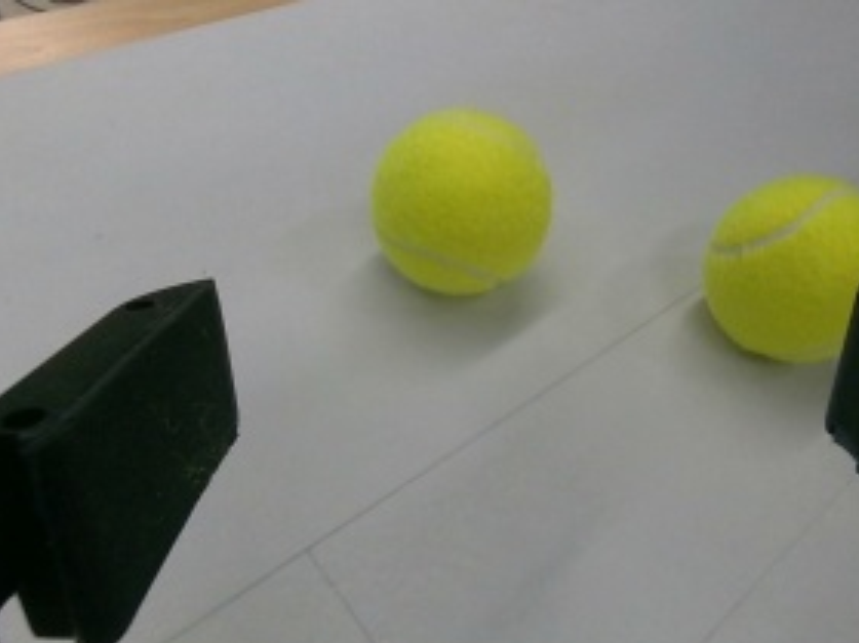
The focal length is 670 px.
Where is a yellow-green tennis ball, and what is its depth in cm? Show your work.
Pixel: (460, 186)
Opposite edges: (461, 109), (461, 293)
Size in pixels = 293 - 109 = 184 px
True size ~ 6.4 cm
Depth = focal length * true size / size in pixels = 670 * 6.4 / 184 = 23.3 cm
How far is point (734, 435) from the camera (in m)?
0.24
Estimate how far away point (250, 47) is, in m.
0.36
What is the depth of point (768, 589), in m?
0.20
